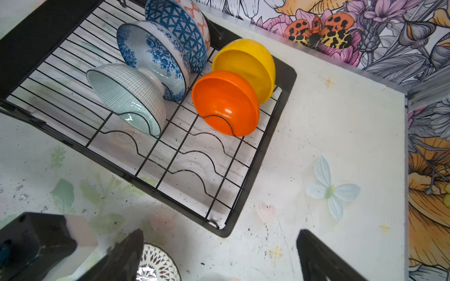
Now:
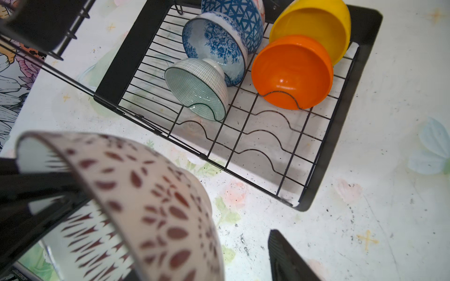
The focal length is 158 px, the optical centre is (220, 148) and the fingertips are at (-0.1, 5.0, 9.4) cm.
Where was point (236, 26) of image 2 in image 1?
[179, 45]
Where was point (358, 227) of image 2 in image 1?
[271, 243]
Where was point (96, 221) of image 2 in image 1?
out of view
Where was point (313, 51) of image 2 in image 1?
[244, 92]
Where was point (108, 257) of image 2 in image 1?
out of view
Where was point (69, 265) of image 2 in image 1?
out of view
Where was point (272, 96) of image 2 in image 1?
[212, 119]
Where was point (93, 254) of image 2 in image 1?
out of view
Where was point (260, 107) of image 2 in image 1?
[199, 128]
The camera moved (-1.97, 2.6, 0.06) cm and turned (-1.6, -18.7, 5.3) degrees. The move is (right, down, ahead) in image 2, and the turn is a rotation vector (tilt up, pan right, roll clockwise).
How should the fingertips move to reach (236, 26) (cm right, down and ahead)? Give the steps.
Match in image 1: (179, 45)
Lens distortion: small
Corrected for the turn = (179, 45) rotated by (1.6, 18.7, -5.3) degrees = (222, 45)
Disparity in y = 45 − 26 = 19 px
Pixels from centre = 45 − 148 = -103 px
Depth = (focal length × move down − pixels from centre × move ahead) / disparity = (158 × 2.6 − (-103) × 0.06) / 19 = (410.8 − (-6.18)) / 19 = 416.98 / 19 = 21.9 cm
Right of the camera ≈ 2.3 cm
Down from the camera ≈ -16.0 cm
Offset = (right, down, depth) − fingertips = (2.3, -16.0, 21.9) − (-0.1, 5.0, 9.4) = (2.4, -21.0, 12.5) cm
Between the fingers? no
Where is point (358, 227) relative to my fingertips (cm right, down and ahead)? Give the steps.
Match in image 1: (271, 243)
Lens distortion: small, but non-square pixels can throw off triangulation
Estimated depth ≈ 23.2 cm
Right of the camera ≈ 20.5 cm
Down from the camera ≈ 10.8 cm
Offset = (right, down, depth) − fingertips = (20.5, 10.8, 23.2) − (-0.1, 5.0, 9.4) = (20.6, 5.8, 13.8) cm
Between the fingers? no
